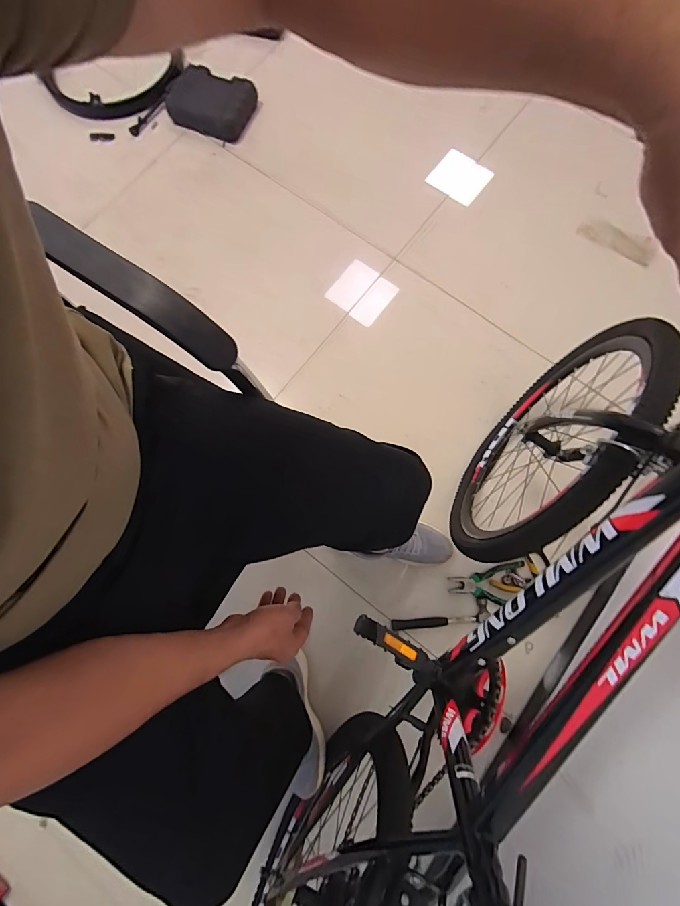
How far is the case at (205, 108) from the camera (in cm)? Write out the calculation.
Edge pixels: (169, 88), (254, 115)
Physical span ~ 27.9 cm
Apparent span = sqrt((254 - 169)**2 + (115 - 88)**2) = 89 px
Focal length ~ 400 px
Depth = focal length * physical span / apparent span = 400 * 27.9 / 89 = 125.4 cm
